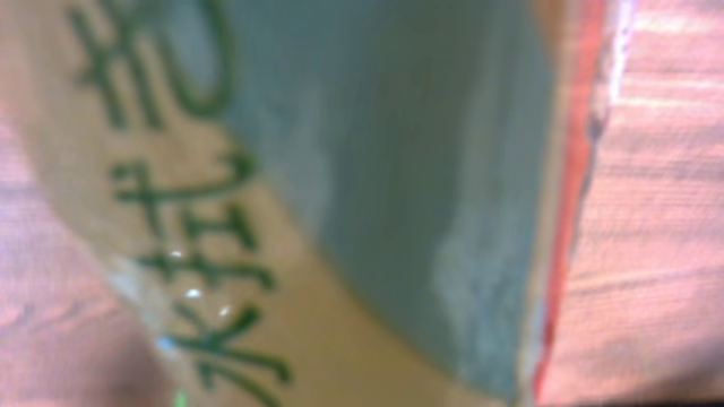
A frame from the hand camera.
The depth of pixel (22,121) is 16.0 centimetres.
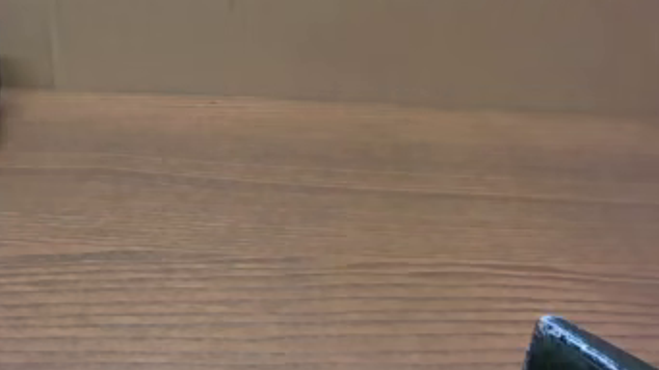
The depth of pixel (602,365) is 8.6 centimetres.
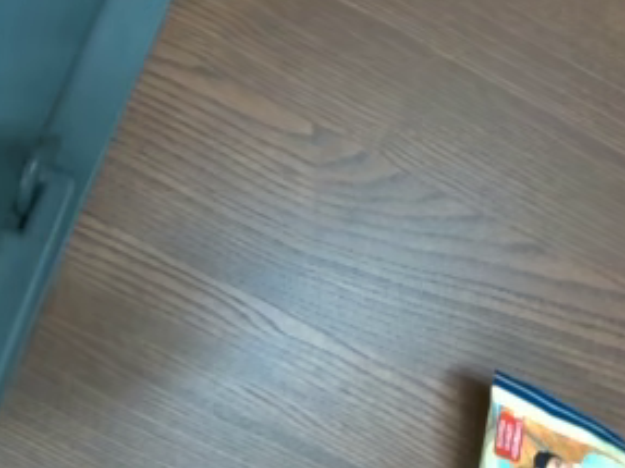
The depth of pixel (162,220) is 45.7 centimetres.
